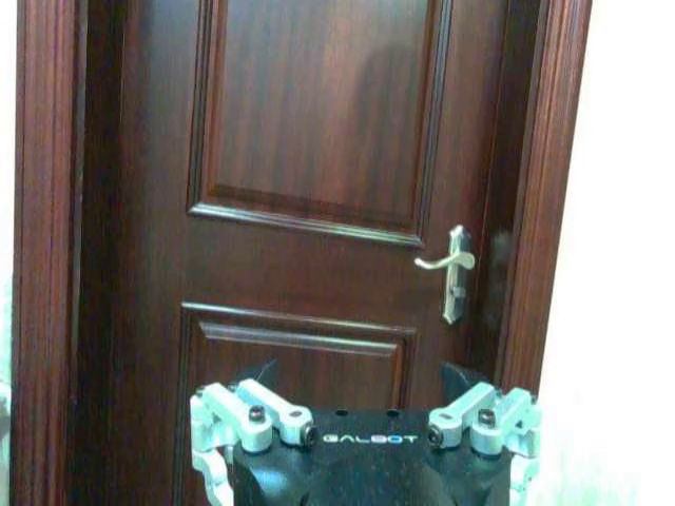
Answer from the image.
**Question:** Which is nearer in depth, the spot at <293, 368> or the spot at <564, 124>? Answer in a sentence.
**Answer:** In the depth comparison of the spot at <293, 368> and the spot at <564, 124>, the closer one is the spot at <564, 124>.

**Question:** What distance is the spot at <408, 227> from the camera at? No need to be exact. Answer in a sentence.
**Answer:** The distance between the lens and the spot at <408, 227> is 694 mm.

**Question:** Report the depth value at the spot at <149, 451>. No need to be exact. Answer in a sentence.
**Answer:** The distance from the camera to the spot at <149, 451> is 684 mm.

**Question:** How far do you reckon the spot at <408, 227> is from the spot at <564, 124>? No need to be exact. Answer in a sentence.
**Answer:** Measured point to point, the spot at <408, 227> and the spot at <564, 124> are 295 mm apart.

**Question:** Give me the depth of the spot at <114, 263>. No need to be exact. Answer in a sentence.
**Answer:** From the viewpoint of this photo, the spot at <114, 263> is 630 mm away.

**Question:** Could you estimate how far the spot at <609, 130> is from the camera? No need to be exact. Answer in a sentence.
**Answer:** The spot at <609, 130> has a depth from the camera of 625 mm.

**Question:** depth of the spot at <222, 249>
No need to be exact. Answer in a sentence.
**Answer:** Measured from the camera, the spot at <222, 249> is 662 mm away.

